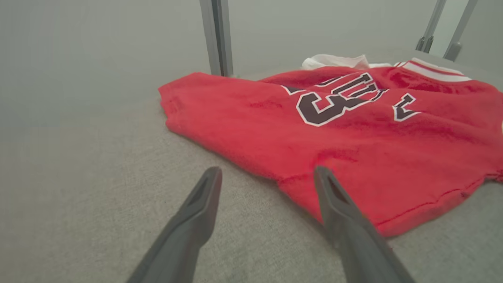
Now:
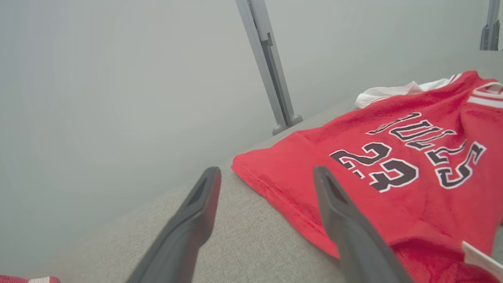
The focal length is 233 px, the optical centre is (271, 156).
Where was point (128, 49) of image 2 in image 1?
out of view
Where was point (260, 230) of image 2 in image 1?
[157, 187]
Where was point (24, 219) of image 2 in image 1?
out of view
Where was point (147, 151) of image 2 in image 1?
[28, 74]
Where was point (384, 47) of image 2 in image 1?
[336, 27]
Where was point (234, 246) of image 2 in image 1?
[116, 204]
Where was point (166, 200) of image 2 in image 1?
[37, 136]
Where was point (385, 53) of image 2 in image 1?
[335, 34]
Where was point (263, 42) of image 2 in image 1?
out of view
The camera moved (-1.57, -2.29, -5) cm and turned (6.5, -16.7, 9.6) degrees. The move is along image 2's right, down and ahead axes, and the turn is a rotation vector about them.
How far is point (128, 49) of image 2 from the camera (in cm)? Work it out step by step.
Match in image 1: out of view, so can't triangulate
Depth by eye ≈ 50.5 cm
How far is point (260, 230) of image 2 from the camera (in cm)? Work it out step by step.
Match in image 1: (157, 187)
Lens distortion: small
With the camera's turn undone = (157, 187) rotated by (-6.5, 16.7, -9.6) degrees = (239, 223)
Parallax in x = 239 − 260 = -21 px
Pixels from centre = 239 − 271 = -32 px
Depth = (focal length × move right − pixels from centre × move ahead) ÷ parallax = (233 × (-1.57) − (-32) × (-5)) ÷ (-21) = (-365.81 − 160) ÷ (-21) = -525.81 ÷ (-21) = 25.0 cm
